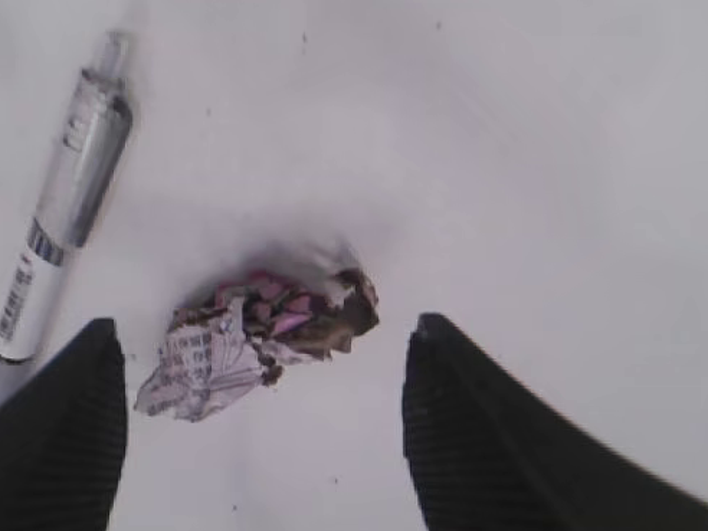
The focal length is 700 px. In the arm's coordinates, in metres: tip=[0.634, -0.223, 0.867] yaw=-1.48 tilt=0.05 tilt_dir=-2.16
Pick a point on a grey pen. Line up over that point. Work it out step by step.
Grey pen: pixel (98, 123)
Where the gripper would land: (245, 160)
Gap right in the picture: about -0.036 m
Gap up in the picture: about 0.013 m
Picture right, in the arm's axes = (cos(yaw), sin(yaw)) = (cos(-1.48), sin(-1.48)) = (0.091, -0.996)
Picture up, in the arm's axes = (-sin(yaw), cos(yaw)) = (0.996, 0.091)
Move = gap right * picture right + gap up * picture up = -0.036 * (0.091, -0.996) + 0.013 * (0.996, 0.091) = (0.010, 0.037) m
Goal = tip + move = (0.634, -0.223) + (0.010, 0.037) = (0.644, -0.186) m
Length of the move = sqrt(0.010^2 + 0.037^2) = 0.038 m
Lined up before the move (within 0.02 m)? 0.038 >= 0.02, so no
